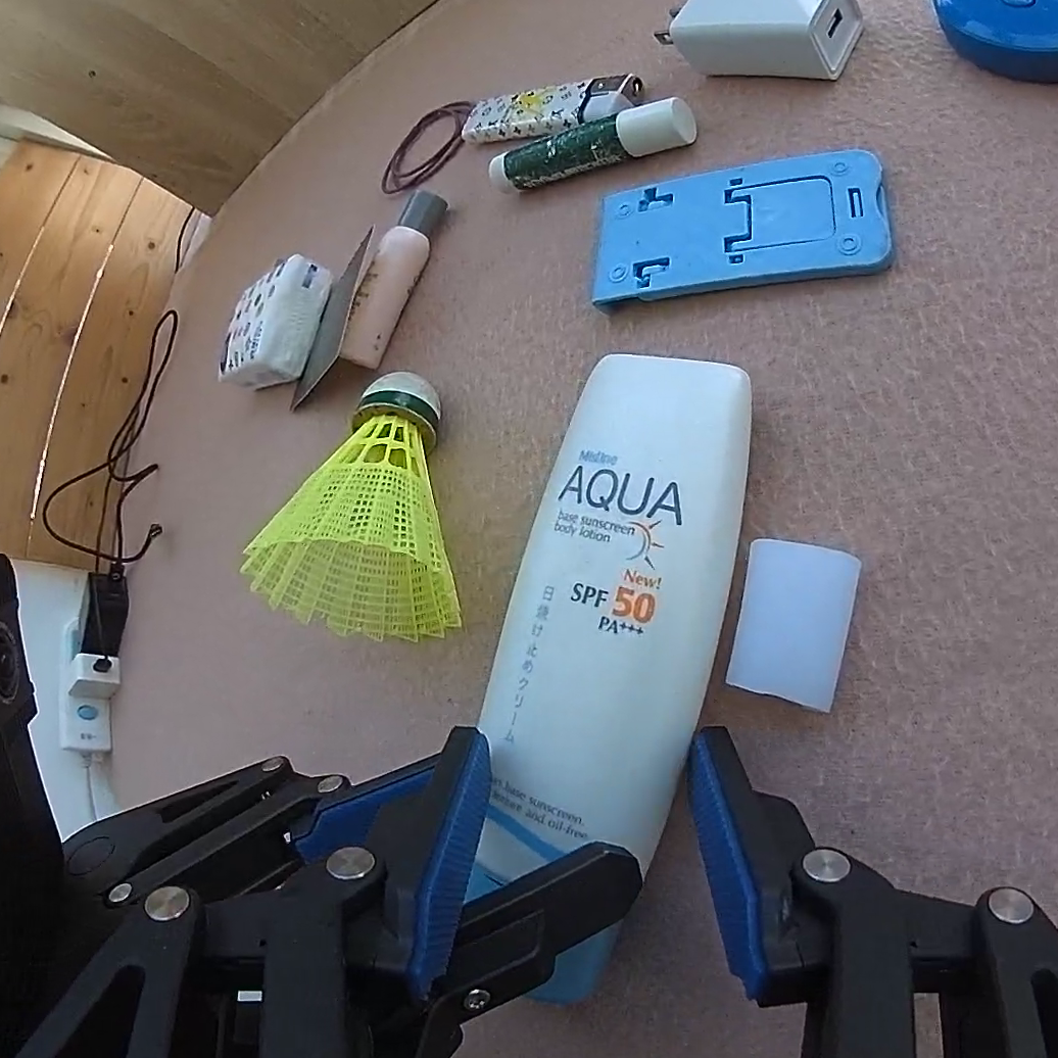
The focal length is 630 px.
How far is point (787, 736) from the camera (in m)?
0.12
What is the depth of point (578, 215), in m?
0.17
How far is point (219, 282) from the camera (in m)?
0.39
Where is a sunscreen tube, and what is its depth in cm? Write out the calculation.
Pixel: (603, 664)
Opposite edges: (509, 607), (713, 658)
Size in pixels = sqrt((713 - 509)^2 + (658 - 607)^2) = 210 px
Physical size: about 4.1 cm
Depth = focal length * physical size / size in pixels = 630 * 4.1 / 210 = 12.3 cm
